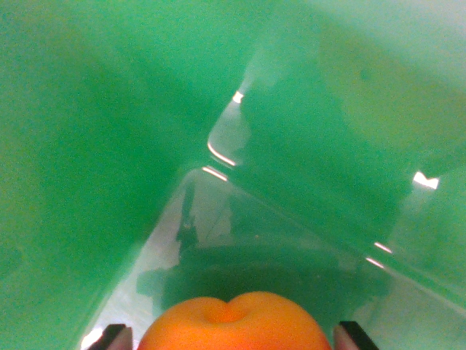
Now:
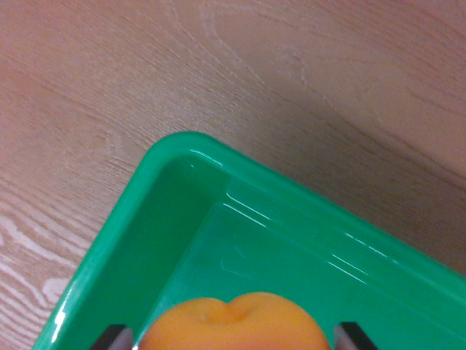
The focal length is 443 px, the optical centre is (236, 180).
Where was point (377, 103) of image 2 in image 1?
out of view
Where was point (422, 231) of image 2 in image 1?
out of view
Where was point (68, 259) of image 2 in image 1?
out of view
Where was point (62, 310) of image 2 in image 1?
out of view
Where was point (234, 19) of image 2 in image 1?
out of view
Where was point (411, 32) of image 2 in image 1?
out of view
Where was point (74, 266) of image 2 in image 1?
out of view
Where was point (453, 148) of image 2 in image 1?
out of view
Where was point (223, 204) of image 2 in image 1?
[203, 169]
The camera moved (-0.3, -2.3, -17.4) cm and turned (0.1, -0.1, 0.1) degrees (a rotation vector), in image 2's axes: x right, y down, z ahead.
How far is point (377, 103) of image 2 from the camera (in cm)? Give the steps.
Match in image 1: out of view, so can't triangulate
Estimated depth: about 34.1 cm
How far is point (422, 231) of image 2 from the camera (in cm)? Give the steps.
Match in image 1: out of view, so can't triangulate
Estimated depth: about 33.9 cm
